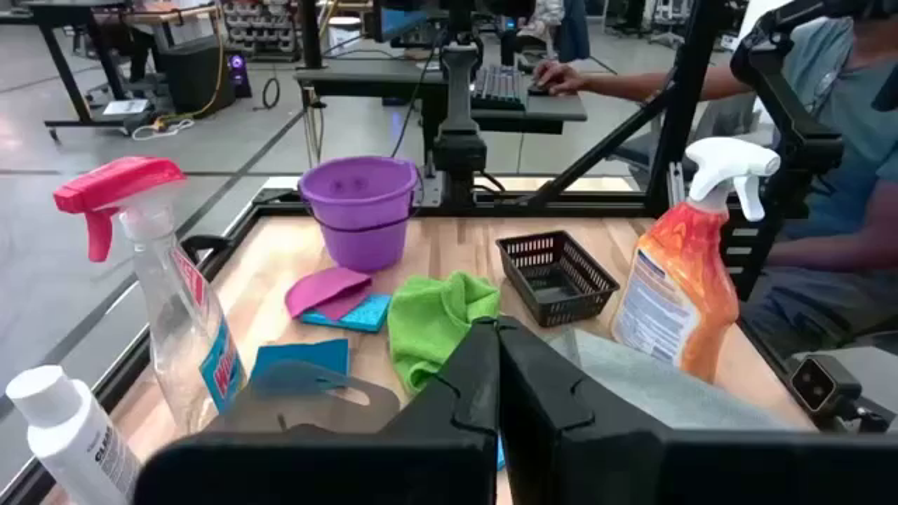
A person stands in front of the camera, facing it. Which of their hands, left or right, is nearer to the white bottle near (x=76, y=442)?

right

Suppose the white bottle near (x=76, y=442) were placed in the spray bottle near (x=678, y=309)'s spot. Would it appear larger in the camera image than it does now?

no

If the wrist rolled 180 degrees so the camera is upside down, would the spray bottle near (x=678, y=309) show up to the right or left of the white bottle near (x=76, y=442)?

left

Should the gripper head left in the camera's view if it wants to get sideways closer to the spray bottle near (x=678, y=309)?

no

